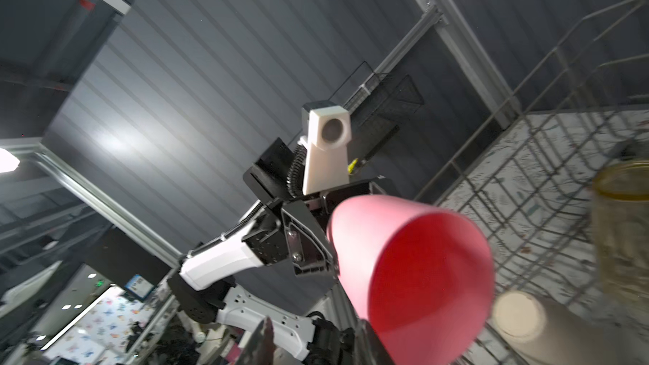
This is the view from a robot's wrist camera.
Does aligning the hand with the pink cup @ (440, 266) involve moving right?
a) No
b) Yes
b

How far should I advance the hand so its fingertips are level with the pink cup @ (440, 266)?
a) 8.4 cm
b) 3.9 cm
c) 17.7 cm
b

Using the camera on my hand, how far up or down is the beige cup @ (565, 347) from where I point?
a) up: 14.5 cm
b) down: 14.5 cm
b

Tell me the sideways distance I'd have to cover to line up with the beige cup @ (565, 347).
a) left: 24.5 cm
b) right: 24.5 cm
b

Depth reading at the beige cup @ (565, 347)?
a) 99.5 cm
b) 48.7 cm
c) 203.3 cm
d) 23.8 cm
d

